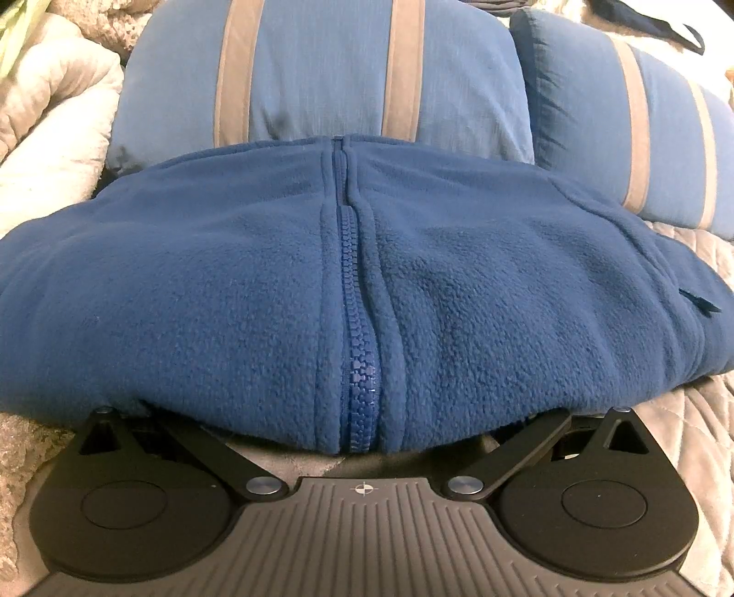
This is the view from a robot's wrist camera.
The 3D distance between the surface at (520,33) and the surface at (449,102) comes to 0.211 m.
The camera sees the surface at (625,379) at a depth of 0.084 m.
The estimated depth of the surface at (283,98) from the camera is 0.323 m.
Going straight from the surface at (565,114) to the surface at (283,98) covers 0.370 m.
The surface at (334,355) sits 0.083 m from the camera.
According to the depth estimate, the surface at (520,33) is 0.342 m from the camera.
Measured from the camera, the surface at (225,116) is 0.321 m away.
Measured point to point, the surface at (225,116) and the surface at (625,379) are 0.417 m apart.
